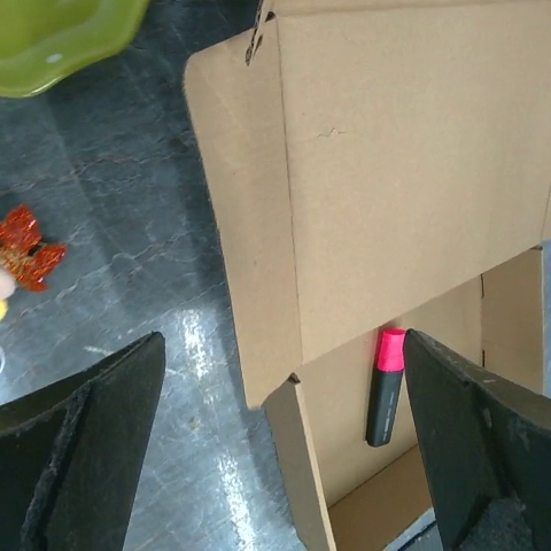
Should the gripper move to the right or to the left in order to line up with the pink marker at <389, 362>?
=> right
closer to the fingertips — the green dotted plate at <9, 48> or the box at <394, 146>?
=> box
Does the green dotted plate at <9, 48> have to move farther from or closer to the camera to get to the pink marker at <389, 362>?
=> farther
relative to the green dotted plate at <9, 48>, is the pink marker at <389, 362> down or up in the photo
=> down
